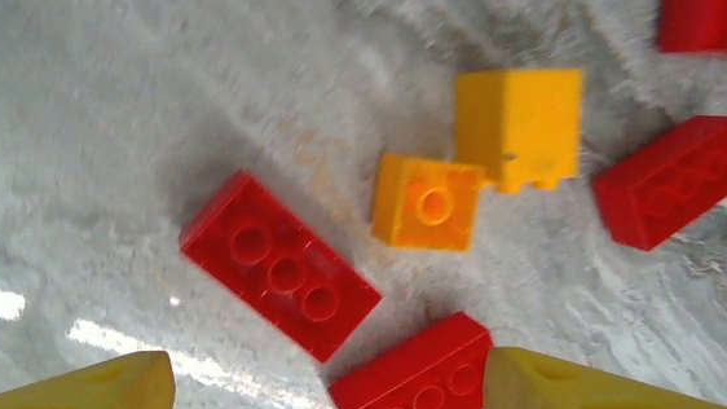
in this photo, which way does the red lego @ column 400, row 401 have to slide to end up at the yellow brick @ column 518, row 117: right or left?
right
Is the yellow brick @ column 518, row 117 narrow enough for the fingers, given they open to 0.9 inches?
No.
Considering only the image's vertical axis, to reach the orange-yellow brick @ column 426, row 197, which way does the red lego @ column 400, row 401 need to move?
up
Would a finger opening of 3 inches be too small for the orange-yellow brick @ column 426, row 197?
No.
Compared with the orange-yellow brick @ column 426, row 197, is the yellow brick @ column 518, row 117 down or up in the picture?
up
